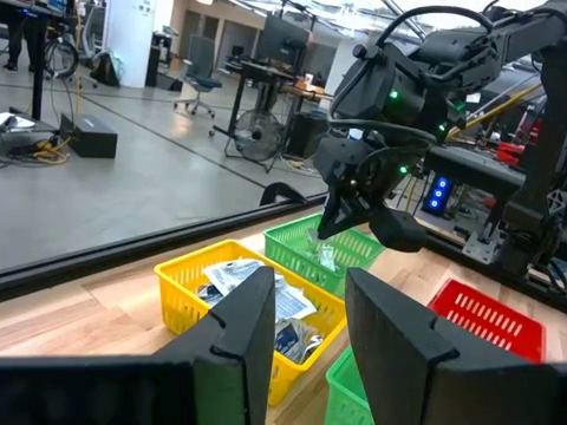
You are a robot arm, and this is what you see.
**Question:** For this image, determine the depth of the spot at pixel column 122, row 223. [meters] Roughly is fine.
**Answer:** It's about 2.09 m away.

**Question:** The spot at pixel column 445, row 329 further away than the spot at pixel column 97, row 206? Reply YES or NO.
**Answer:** NO.

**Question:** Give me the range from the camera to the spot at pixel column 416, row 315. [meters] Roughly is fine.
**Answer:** The depth is 0.08 m.

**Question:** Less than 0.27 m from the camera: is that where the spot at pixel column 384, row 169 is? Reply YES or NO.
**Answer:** NO.

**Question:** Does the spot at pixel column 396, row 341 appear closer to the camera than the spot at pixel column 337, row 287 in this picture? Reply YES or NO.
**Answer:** YES.

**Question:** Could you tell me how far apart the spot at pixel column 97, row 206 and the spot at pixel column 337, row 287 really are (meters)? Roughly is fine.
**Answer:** Around 2.11 m, point to point.

